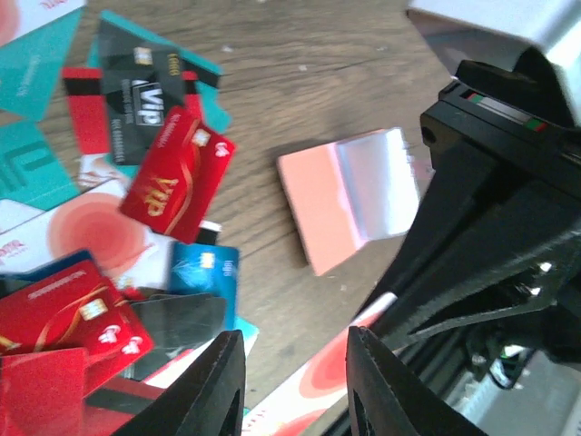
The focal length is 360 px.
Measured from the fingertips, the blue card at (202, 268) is 17.4 centimetres away.
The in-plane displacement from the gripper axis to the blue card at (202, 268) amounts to 6.6 centimetres to the left and 6.7 centimetres down.
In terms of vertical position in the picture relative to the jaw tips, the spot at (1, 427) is further down.
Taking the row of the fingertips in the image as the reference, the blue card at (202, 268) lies above it.
